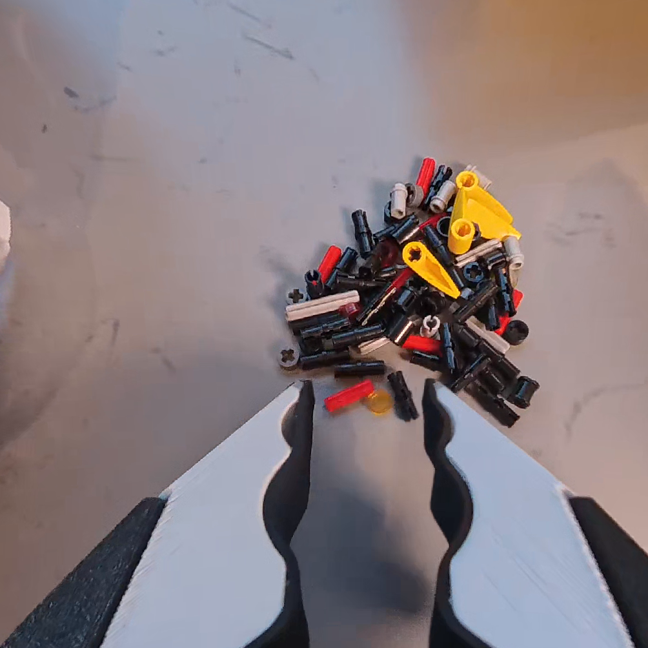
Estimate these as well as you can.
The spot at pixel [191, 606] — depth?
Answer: 0.068 meters
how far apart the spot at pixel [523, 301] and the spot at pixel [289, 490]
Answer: 0.112 meters
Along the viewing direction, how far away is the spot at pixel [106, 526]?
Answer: 0.156 meters
